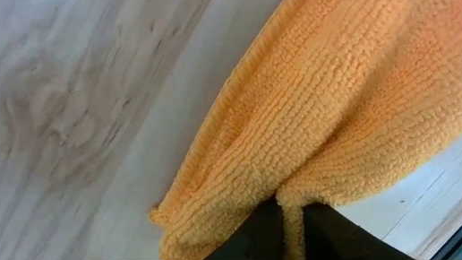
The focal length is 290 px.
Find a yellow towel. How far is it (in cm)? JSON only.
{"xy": [375, 69], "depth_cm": 8.6}
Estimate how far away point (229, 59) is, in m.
0.086
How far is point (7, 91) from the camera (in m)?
0.072
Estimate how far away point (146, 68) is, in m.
0.080
